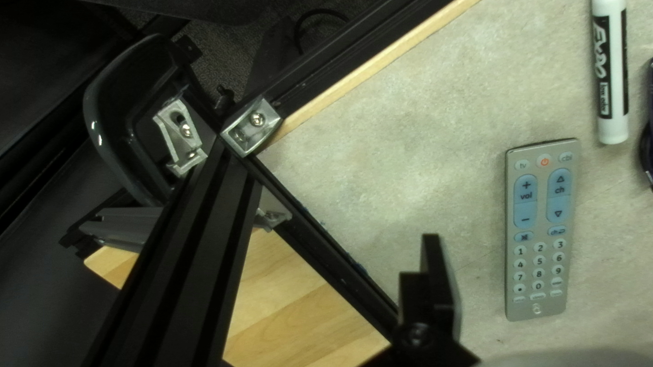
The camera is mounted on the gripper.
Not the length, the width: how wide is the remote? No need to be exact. Just about 0.05 m.
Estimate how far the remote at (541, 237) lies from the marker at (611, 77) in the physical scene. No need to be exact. Estimated: 0.11 m.
